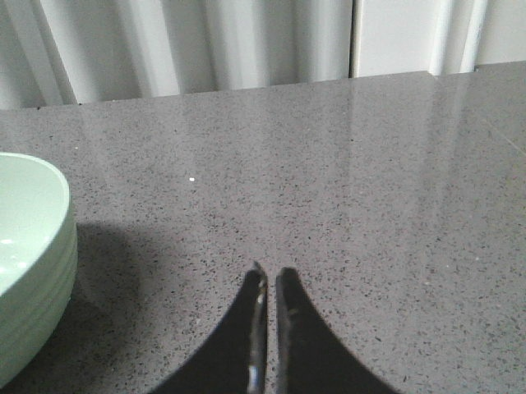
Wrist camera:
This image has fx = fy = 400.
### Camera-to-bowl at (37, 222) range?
303 mm.

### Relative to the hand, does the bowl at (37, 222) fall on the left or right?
Left.

